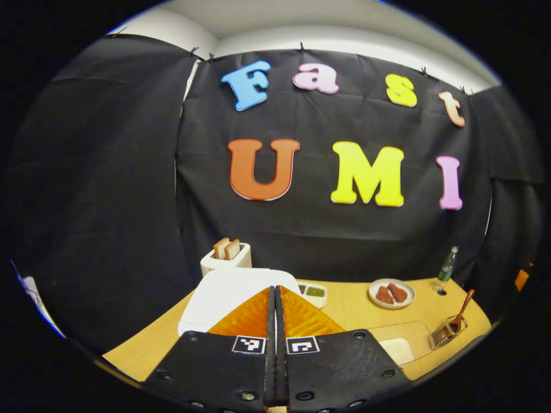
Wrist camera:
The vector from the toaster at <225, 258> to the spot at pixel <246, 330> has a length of 47.7 cm.
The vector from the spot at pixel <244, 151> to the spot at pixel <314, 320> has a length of 74.9 cm.
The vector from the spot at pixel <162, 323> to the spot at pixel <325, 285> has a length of 58.0 cm.
